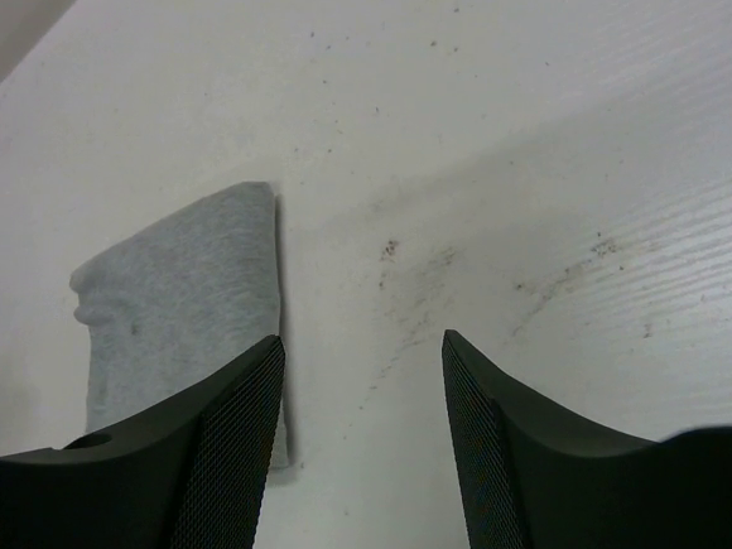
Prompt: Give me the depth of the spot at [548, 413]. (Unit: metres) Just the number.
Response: 0.085

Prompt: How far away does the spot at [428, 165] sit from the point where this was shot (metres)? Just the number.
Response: 0.240

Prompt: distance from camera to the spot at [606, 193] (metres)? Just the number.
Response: 0.189

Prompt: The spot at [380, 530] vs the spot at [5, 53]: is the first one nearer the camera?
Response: Yes

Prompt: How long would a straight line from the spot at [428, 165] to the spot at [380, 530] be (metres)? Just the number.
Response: 0.168

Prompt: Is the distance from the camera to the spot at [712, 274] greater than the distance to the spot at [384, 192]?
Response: No

